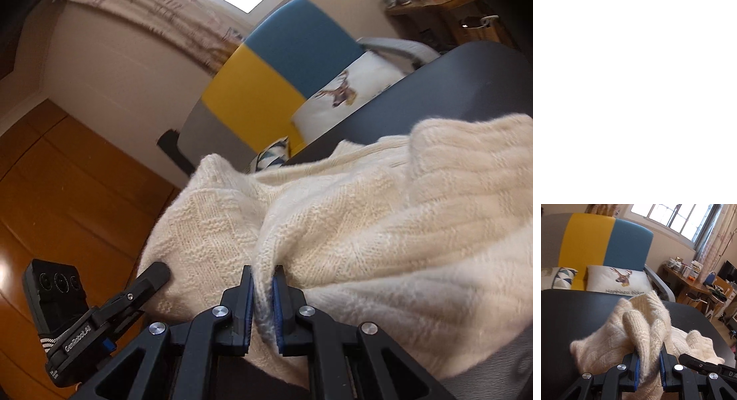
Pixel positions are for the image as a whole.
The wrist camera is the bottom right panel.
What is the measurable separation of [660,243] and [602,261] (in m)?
0.75

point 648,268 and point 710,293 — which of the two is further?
point 710,293

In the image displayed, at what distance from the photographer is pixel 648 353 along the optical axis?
0.309 feet

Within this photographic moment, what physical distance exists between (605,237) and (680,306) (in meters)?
0.77

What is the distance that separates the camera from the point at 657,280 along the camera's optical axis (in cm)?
87.2

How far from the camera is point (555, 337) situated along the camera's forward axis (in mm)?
242

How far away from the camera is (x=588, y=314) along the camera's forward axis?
35.5 cm

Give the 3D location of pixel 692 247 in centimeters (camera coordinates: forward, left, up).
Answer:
(144.3, -76.9, 83.0)

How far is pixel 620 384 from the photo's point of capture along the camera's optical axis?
2.41 inches

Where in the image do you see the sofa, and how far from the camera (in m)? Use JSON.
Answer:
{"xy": [589, 240], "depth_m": 0.752}

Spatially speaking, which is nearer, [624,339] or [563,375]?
[624,339]

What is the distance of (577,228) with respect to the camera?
0.66 meters

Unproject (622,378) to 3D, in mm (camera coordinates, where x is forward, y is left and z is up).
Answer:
(67, 13, -53)

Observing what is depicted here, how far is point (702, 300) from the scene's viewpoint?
3.937 feet

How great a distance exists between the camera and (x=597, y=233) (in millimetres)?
747

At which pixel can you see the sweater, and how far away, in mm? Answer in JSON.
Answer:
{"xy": [630, 332], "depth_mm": 105}

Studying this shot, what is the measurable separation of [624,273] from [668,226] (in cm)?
93.0

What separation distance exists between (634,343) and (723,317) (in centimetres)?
265.0

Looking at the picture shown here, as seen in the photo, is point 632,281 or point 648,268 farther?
point 648,268
